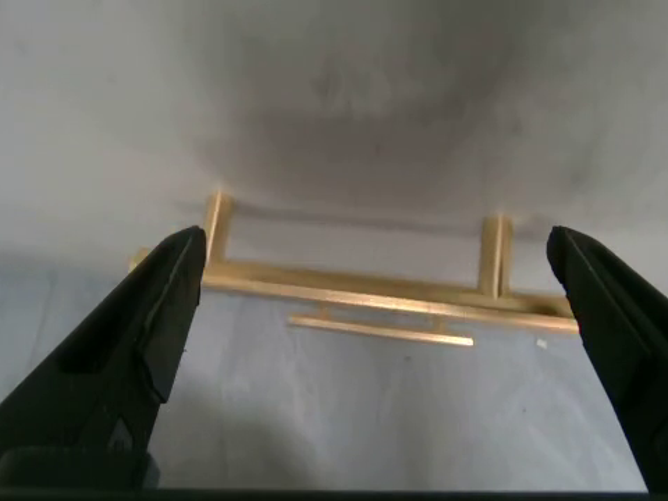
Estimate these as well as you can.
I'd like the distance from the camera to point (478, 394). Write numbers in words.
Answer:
fifty-one centimetres
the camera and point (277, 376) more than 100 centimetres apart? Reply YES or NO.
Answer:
NO
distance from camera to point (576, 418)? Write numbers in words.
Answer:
forty-nine centimetres
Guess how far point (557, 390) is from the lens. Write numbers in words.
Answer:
fifty centimetres
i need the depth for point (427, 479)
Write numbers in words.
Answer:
fifty centimetres
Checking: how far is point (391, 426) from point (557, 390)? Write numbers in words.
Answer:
nineteen centimetres
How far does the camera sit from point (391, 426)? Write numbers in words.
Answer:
fifty-two centimetres
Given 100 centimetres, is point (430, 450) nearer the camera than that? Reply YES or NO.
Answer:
YES
